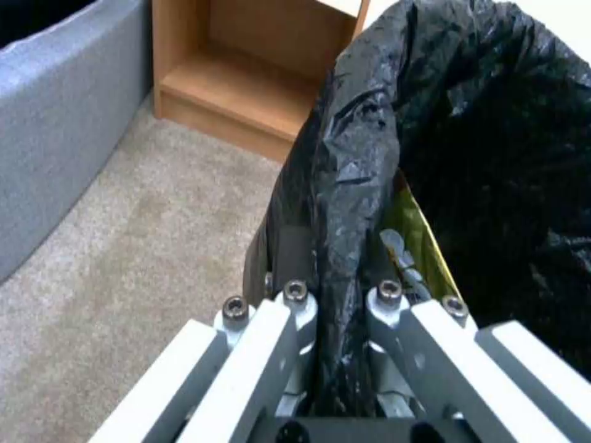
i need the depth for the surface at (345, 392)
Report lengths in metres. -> 0.086 m or so.
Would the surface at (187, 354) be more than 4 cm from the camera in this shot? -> yes
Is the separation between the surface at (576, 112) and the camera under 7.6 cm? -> no
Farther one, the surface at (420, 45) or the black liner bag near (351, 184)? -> The surface at (420, 45).
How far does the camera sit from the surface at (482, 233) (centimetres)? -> Depth: 22.7 cm.
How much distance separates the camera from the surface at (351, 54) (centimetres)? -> It's 13.6 cm away.
